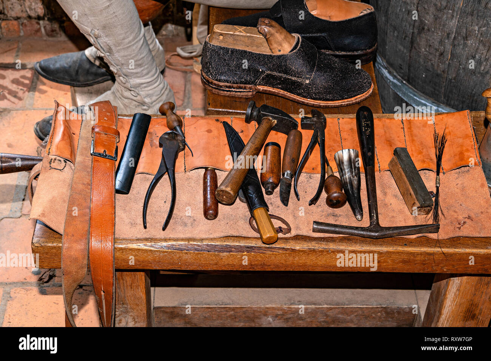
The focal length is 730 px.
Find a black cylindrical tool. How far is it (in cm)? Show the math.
Position in the image: (132, 152)
Endpoints: (119, 193), (143, 112)
Span in pixels = sqrt((143 - 119)**2 + (193 - 112)**2) = 84 px
Real span ~ 12.9 cm
Depth = focal length * real span / span in pixels = 730 * 12.9 / 84 = 112.1 cm
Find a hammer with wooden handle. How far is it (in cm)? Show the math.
Position in the image: (253, 146)
Endpoints: (220, 200), (277, 109)
Span in pixels = sqrt((277 - 220)**2 + (200 - 109)**2) = 107 px
Real span ~ 16.6 cm
Depth = focal length * real span / span in pixels = 730 * 16.6 / 107 = 113.3 cm
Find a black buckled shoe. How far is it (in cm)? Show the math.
Position in the image: (284, 75)
Endpoints: (201, 65), (372, 85)
Span in pixels = sqrt((372 - 201)**2 + (85 - 65)**2) = 172 px
Real span ~ 29.6 cm
Depth = focal length * real span / span in pixels = 730 * 29.6 / 172 = 125.6 cm
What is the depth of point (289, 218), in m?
1.09
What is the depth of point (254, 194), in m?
1.07
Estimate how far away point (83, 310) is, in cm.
133.5
